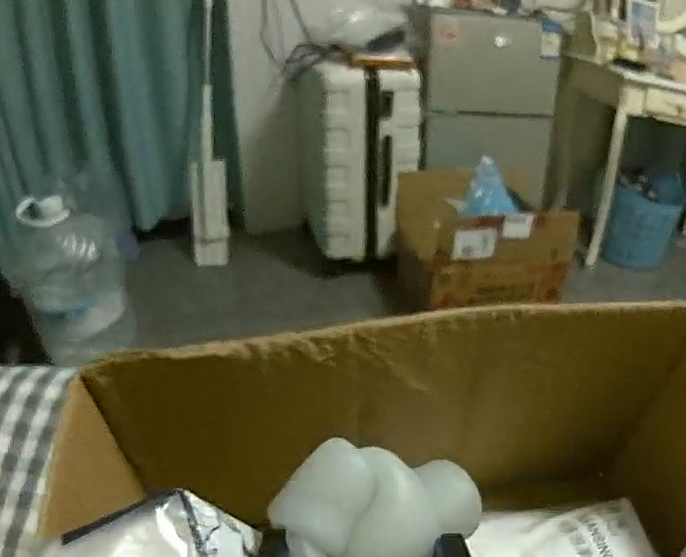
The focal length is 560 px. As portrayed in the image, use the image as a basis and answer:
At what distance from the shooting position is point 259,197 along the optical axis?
1984 mm

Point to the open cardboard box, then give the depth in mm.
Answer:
[385,380], 181 mm

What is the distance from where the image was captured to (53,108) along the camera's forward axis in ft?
5.642

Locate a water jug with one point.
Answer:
(67, 271)

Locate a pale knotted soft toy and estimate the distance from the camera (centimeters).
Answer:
(376,521), 11.2 centimeters

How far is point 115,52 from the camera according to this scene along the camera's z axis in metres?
1.664

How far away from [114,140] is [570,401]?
1937mm

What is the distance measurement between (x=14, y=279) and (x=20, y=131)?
0.730 m

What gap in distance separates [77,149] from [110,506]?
194.8cm

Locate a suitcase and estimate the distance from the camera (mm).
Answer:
(357, 153), 1518 mm

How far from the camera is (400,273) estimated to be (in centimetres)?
162.1

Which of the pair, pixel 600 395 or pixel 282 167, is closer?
pixel 600 395

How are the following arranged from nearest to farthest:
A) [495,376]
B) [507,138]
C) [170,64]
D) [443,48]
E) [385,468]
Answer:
[385,468] < [495,376] < [443,48] < [507,138] < [170,64]

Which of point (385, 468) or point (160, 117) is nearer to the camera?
point (385, 468)

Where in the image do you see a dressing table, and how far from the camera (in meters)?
(684,99), 1.492 meters

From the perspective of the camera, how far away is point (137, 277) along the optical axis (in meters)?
1.790

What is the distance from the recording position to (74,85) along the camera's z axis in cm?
169.7

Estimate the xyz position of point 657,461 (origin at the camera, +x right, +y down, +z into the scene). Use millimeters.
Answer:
(130, 69, 195)

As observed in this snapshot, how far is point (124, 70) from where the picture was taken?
1.710 meters

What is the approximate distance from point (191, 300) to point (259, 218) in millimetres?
489

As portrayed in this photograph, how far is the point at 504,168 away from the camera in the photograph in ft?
5.356

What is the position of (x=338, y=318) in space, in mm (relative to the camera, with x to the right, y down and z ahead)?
(-14, 111, 1549)
